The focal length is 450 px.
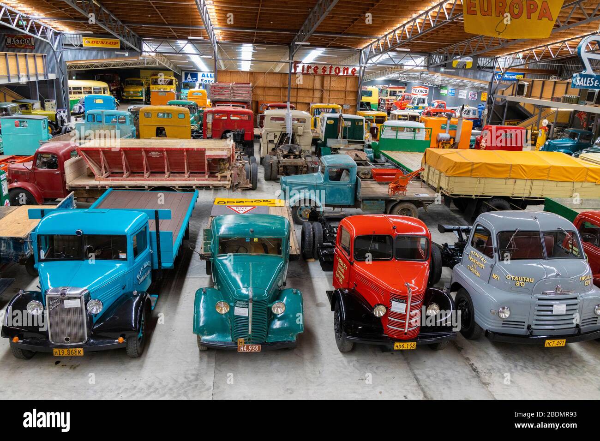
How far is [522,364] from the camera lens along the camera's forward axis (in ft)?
22.5

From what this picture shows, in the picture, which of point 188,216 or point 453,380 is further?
point 188,216

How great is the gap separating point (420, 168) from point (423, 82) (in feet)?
121

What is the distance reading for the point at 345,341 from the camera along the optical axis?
262 inches

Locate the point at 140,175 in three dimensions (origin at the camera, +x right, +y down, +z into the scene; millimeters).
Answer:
(-4775, -1344, 13359)

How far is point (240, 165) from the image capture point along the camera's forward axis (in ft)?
50.4

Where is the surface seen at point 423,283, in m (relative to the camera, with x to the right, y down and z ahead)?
(1.87, 0.96, 6.77)

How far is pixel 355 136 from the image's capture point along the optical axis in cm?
2062

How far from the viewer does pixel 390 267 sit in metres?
7.01

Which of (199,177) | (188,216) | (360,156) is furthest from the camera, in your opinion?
(360,156)

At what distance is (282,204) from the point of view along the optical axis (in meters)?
10.5

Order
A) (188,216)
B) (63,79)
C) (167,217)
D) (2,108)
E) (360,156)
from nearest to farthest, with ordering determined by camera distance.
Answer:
(167,217) → (188,216) → (360,156) → (2,108) → (63,79)

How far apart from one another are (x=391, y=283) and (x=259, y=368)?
7.45ft

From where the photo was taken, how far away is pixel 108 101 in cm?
2756

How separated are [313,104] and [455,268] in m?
22.1

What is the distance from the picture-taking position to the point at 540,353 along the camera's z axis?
7.13m

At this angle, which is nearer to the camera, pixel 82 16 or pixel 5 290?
pixel 5 290

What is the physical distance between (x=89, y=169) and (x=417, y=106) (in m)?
34.9

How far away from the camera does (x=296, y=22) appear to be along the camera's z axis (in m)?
24.7

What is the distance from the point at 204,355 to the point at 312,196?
20.9 feet

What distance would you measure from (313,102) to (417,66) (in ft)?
26.2

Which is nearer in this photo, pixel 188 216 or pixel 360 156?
pixel 188 216

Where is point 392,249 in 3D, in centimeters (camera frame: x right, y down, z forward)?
(149, 47, 722)
